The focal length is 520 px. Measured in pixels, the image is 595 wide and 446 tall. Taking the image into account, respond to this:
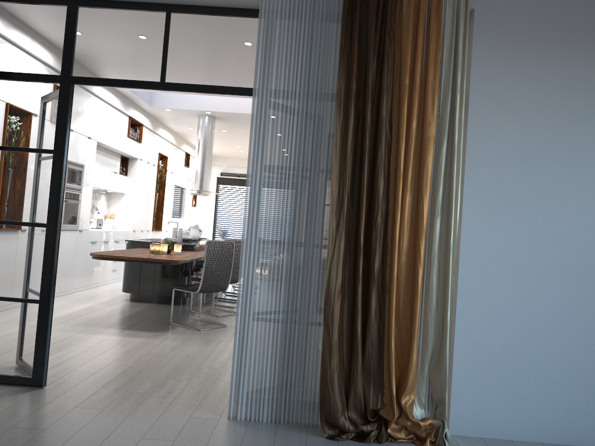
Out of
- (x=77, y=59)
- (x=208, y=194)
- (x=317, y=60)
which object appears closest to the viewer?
(x=317, y=60)

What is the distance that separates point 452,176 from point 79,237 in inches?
253

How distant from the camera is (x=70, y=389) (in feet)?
11.5

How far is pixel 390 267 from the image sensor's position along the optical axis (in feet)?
10.3

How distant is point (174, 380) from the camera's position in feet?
12.8

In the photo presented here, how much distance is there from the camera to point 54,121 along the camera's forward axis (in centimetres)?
359

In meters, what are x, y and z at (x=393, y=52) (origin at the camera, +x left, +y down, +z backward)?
(-0.60, -0.99, -3.24)

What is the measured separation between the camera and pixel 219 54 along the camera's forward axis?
141 inches

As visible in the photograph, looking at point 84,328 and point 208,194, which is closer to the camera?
point 84,328

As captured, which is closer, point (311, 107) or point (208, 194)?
point (311, 107)

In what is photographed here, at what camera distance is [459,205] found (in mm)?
3321

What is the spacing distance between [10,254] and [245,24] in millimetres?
2271

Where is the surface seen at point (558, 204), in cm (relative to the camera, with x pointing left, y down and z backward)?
(-164, -3, -324)

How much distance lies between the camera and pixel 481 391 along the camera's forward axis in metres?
3.20

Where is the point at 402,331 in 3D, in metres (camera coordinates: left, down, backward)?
(-0.64, 0.74, -3.13)

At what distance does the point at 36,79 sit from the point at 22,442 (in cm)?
234

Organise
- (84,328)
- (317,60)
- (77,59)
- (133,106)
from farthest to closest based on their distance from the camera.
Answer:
1. (133,106)
2. (84,328)
3. (77,59)
4. (317,60)

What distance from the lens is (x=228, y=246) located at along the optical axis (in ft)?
19.9

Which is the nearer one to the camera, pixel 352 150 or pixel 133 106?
pixel 352 150

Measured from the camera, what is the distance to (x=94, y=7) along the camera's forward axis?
3.61 meters

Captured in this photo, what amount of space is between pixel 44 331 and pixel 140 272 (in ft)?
12.5

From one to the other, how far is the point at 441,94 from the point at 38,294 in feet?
9.83

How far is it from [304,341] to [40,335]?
1.82 meters
